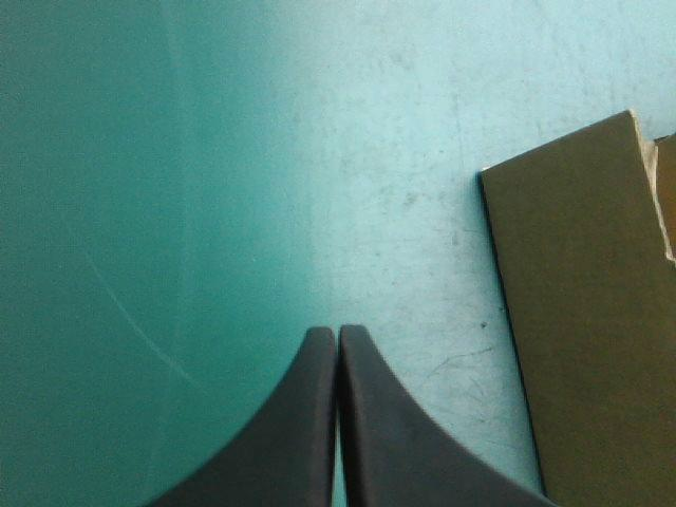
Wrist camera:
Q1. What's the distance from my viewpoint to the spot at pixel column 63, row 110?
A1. 27.3 centimeters

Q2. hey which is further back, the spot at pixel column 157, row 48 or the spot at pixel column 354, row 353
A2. the spot at pixel column 157, row 48

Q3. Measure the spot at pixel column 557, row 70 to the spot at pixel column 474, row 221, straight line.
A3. 10.0 centimeters

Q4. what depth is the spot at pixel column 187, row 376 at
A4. 26.7 centimeters

